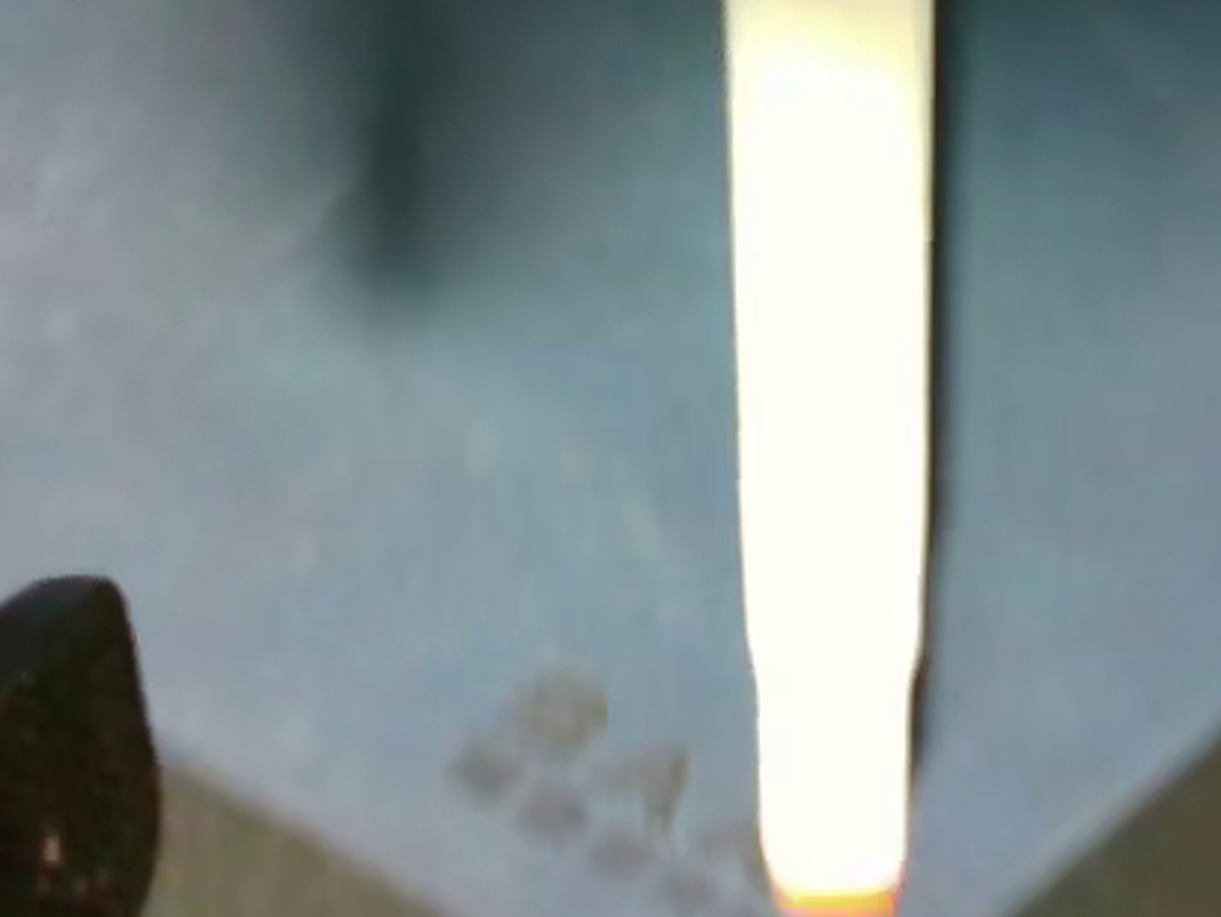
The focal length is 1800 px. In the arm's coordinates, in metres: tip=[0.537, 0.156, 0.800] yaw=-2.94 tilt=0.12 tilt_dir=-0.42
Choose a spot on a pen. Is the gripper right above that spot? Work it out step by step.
Pen: at (829, 275)
Going straight down, the gripper lands at: (889, 475)
Gap right in the picture ~ -0.004 m
Gap up in the picture ~ 0.019 m
Picture right, in the arm's axes = (cos(yaw), sin(yaw)) = (cos(-2.94), sin(-2.94)) = (-0.980, -0.200)
Picture up, in the arm's axes = (-sin(yaw), cos(yaw)) = (0.200, -0.980)
Move = gap right * picture right + gap up * picture up = -0.004 * (-0.980, -0.200) + 0.019 * (0.200, -0.980) = (0.008, -0.018) m
New position = tip + move = (0.537, 0.156) + (0.008, -0.018) = (0.545, 0.138) m
Length of the move = sqrt(0.008**2 + (-0.018)**2) = 0.01970 m
Lined up (within 0.02 m)? 0.01970 < 0.02, so yes
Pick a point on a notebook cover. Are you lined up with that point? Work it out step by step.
Notebook cover: at (296, 123)
Going straight down, the gripper lands at: (889, 475)
Gap right in the picture ~ -0.049 m
Gap up in the picture ~ 0.030 m
Picture right, in the arm's axes = (cos(yaw), sin(yaw)) = (cos(-2.94), sin(-2.94)) = (-0.980, -0.200)
Picture up, in the arm's axes = (-sin(yaw), cos(yaw)) = (0.200, -0.980)
Move = gap right * picture right + gap up * picture up = -0.049 * (-0.980, -0.200) + 0.030 * (0.200, -0.980) = (0.054, -0.020) m
New position = tip + move = (0.537, 0.156) + (0.054, -0.020) = (0.591, 0.136) m
Length of the move = sqrt(0.054**2 + (-0.020)**2) = 0.058 m
Lined up (within 0.02 m)? 0.058 >= 0.02, so no
